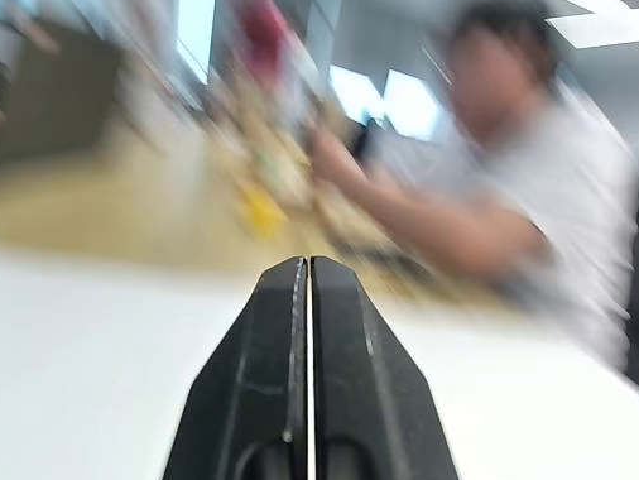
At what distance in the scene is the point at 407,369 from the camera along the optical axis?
0.06 metres

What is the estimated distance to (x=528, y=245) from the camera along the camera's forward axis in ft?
2.07

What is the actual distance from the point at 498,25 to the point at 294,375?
82.6 cm

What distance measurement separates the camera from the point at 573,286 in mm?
645

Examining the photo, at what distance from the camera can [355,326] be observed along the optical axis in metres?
0.07

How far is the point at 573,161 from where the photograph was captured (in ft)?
2.14

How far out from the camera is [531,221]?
647mm

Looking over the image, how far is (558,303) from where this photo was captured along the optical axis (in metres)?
0.66

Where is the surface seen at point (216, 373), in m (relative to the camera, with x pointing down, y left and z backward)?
(0.021, 0.016, -0.059)

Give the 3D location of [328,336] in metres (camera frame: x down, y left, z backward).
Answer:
(0.016, -0.002, -0.064)

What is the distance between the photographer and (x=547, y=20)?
2.347ft

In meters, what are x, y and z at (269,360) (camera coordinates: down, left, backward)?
(0.019, 0.008, -0.060)

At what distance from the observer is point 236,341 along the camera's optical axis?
0.209 feet
